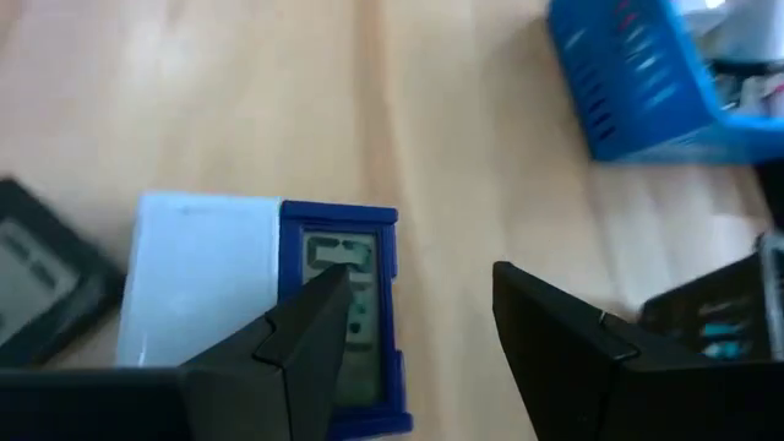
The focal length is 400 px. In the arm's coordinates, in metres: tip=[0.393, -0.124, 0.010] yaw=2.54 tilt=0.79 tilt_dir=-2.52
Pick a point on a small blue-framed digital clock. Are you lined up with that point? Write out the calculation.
Small blue-framed digital clock: pixel (333, 233)
Spot straight below the gripper: (402, 299)
Gap right in the image ≈ -0.026 m
Gap up in the image ≈ 0.015 m
Image right, in the arm's axes = (cos(yaw), sin(yaw)) = (cos(2.54), sin(2.54)) = (-0.824, 0.566)
Image up, in the arm's axes = (-sin(yaw), cos(yaw)) = (-0.566, -0.824)
Move = gap right × image right + gap up × image up = -0.026 × (-0.824, 0.566) + 0.015 × (-0.566, -0.824) = (0.013, -0.027) m
Target = tip + move = (0.393, -0.124) + (0.013, -0.027) = (0.406, -0.151) m
Distance to move = √(0.013² + (-0.027)²) = 0.030 m
Lined up (within 0.02 m)? 0.030 ≥ 0.02, so no
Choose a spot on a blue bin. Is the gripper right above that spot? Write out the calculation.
Blue bin: pixel (654, 120)
Spot straight below the gripper: (402, 299)
Gap right in the image ≈ 0.090 m
Gap up in the image ≈ 0.067 m
Image right, in the arm's axes = (cos(yaw), sin(yaw)) = (cos(2.54), sin(2.54)) = (-0.824, 0.566)
Image up, in the arm's axes = (-sin(yaw), cos(yaw)) = (-0.566, -0.824)
Move = gap right × image right + gap up × image up = 0.090 × (-0.824, 0.566) + 0.067 × (-0.566, -0.824) = (-0.112, -0.004) m
Target = tip + move = (0.393, -0.124) + (-0.112, -0.004) = (0.281, -0.128) m
Distance to move = √((-0.112)² + (-0.004)²) = 0.112 m
Lined up (within 0.02 m)? 0.112 ≥ 0.02, so no
